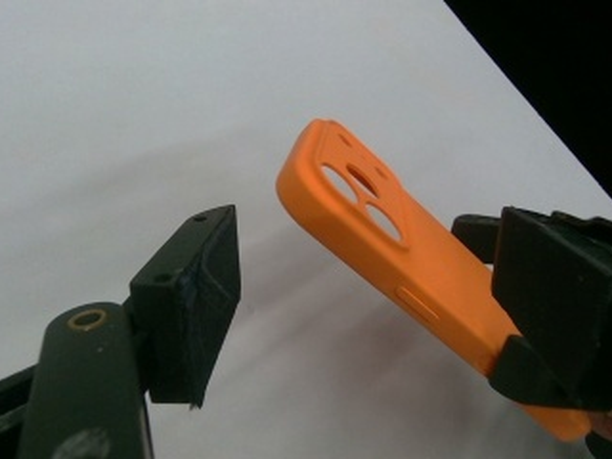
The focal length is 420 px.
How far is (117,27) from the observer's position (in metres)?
0.256

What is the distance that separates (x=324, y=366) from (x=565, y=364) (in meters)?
0.150

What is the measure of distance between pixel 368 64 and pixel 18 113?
0.832 feet

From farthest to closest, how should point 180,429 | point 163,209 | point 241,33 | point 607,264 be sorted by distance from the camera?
point 241,33, point 163,209, point 180,429, point 607,264

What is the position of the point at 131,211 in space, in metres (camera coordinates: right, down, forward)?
(-0.086, -0.009, 0.209)

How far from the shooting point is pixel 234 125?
0.853 ft

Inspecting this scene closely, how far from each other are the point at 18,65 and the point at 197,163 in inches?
3.95

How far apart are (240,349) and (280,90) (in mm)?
179

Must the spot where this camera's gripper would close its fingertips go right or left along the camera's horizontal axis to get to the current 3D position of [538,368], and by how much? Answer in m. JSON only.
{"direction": "right", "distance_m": 0.057}

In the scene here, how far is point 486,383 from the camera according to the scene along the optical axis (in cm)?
24.9

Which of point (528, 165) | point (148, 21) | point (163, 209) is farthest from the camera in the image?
point (528, 165)

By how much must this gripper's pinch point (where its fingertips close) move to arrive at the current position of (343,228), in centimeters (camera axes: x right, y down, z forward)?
(-0.4, -0.2, 1.0)

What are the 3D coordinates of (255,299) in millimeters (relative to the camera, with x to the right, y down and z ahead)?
(-26, 36, 215)

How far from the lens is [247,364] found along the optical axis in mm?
198

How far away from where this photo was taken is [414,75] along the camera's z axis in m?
0.372

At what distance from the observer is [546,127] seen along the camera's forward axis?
43.3 centimetres

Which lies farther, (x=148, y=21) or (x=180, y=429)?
(x=148, y=21)

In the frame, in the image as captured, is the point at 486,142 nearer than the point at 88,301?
No

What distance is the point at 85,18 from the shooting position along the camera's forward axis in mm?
249

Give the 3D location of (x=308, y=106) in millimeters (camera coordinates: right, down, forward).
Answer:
(2, -88, 296)

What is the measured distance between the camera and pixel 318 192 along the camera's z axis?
119 mm

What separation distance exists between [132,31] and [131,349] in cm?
25.4

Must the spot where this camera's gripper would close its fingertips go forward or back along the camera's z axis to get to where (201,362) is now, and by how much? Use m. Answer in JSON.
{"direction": "back", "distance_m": 0.033}

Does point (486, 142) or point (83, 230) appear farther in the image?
point (486, 142)

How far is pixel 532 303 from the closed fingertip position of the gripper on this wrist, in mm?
44

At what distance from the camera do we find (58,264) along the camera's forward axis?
0.184 metres

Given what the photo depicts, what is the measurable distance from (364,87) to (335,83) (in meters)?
0.027
